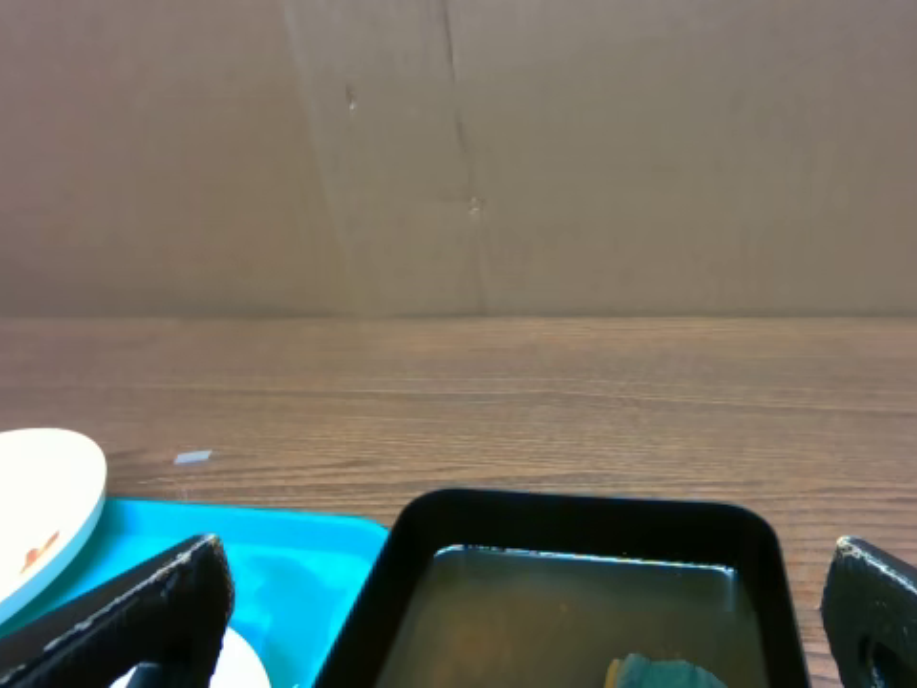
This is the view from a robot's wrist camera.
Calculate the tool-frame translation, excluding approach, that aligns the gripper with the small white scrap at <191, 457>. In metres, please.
Left by 0.251 m, then down by 0.200 m
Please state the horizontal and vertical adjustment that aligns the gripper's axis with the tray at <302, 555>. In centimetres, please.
Left by 12.9 cm, then down by 18.9 cm
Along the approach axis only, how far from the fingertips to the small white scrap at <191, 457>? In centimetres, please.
About 31.0 cm
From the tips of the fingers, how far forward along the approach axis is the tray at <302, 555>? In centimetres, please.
About 20.0 cm
